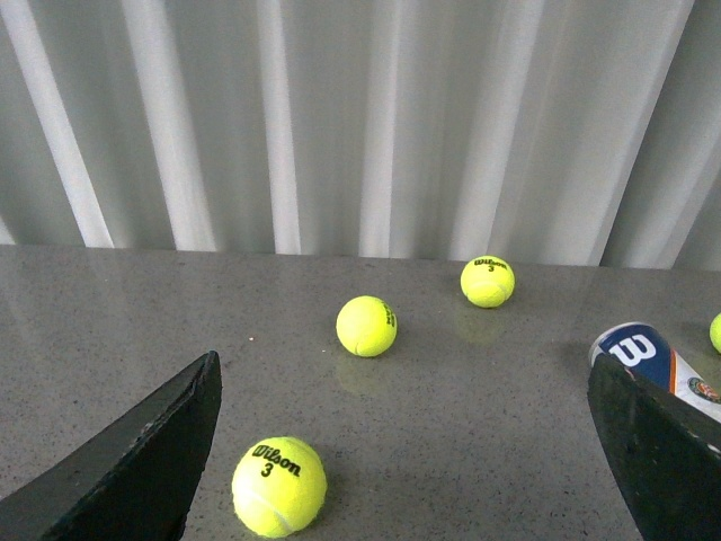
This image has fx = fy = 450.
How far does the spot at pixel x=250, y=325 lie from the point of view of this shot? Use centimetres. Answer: The depth is 54.5 cm.
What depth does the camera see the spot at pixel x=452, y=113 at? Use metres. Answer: It's 0.608 m away.
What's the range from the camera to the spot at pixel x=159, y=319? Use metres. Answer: Approximately 0.545 m.
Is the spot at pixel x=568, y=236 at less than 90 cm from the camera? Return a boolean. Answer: True
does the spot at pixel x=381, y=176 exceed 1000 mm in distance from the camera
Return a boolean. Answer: False
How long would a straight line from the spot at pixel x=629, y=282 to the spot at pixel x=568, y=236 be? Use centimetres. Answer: Straight line: 11.8 cm.
